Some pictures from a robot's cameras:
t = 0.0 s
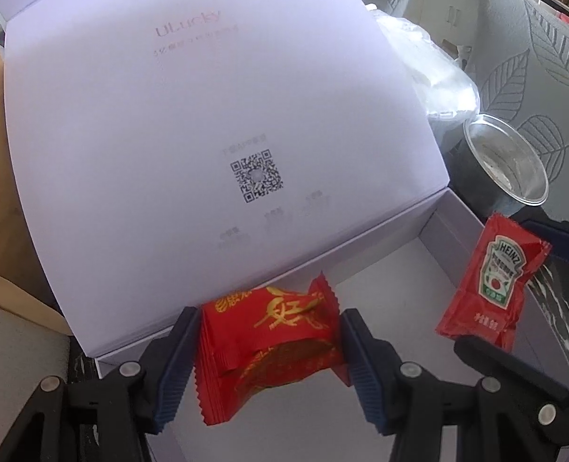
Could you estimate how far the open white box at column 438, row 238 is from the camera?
Approx. 7.1 in.

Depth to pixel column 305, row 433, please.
Approx. 5.4 in.

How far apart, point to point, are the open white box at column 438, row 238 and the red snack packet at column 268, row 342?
Approx. 5.8 in.

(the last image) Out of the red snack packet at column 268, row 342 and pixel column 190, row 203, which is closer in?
The red snack packet at column 268, row 342.

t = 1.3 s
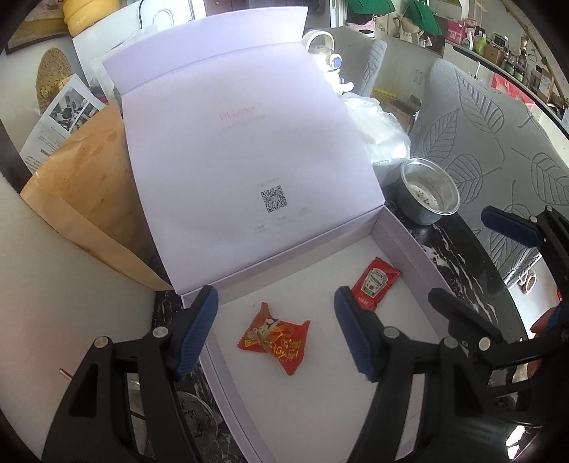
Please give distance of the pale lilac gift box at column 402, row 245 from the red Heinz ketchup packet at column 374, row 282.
Approx. 2.0 in.

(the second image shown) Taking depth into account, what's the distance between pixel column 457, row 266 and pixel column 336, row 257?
Approx. 7.1 in.

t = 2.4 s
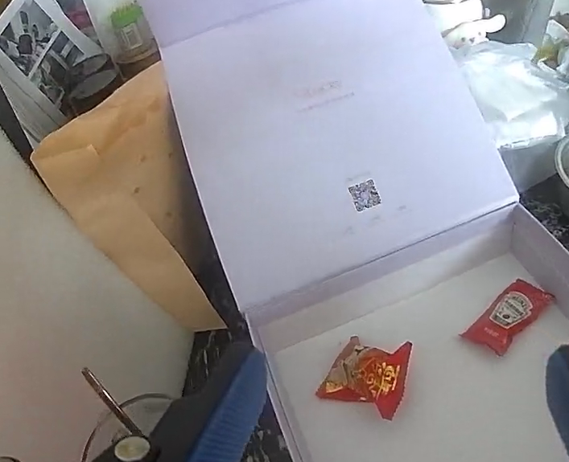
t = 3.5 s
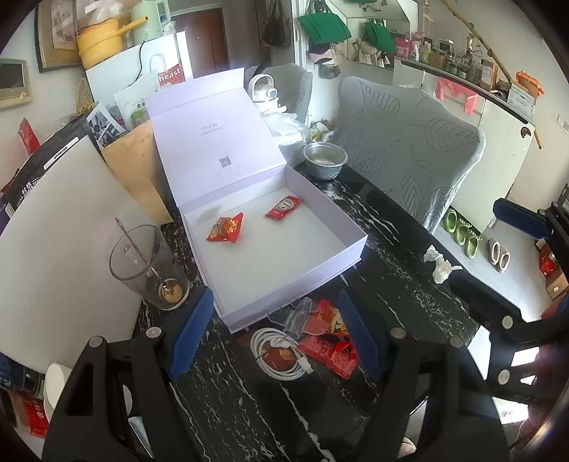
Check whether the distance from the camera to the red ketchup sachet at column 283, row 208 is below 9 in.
Nope.

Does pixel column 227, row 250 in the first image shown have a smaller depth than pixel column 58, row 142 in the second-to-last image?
Yep.

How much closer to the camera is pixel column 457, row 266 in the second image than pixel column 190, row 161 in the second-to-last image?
5.6 in.

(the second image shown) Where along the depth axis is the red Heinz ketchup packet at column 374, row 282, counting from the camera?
Approx. 8.5 in.

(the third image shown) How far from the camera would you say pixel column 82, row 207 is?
Approx. 12.5 in.

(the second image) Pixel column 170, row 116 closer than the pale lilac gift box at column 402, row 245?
Yep.

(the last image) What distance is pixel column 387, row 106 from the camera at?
Approx. 18.7 in.

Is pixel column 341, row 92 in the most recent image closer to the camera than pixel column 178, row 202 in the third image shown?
Nope.

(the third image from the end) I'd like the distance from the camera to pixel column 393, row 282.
Approx. 8.5 in.

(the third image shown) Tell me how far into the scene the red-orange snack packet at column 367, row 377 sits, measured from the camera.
Approx. 12.0 in.

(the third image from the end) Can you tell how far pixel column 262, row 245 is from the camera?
Approx. 7.3 in.

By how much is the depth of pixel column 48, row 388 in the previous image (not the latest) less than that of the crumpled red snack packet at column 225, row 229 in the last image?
3.1 in.

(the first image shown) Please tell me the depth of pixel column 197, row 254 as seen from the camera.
Approx. 4.7 in.

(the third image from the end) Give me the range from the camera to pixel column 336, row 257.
Approx. 9.5 in.

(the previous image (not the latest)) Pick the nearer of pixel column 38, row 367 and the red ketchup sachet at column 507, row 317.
Pixel column 38, row 367.

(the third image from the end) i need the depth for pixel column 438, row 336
Approx. 6.8 in.

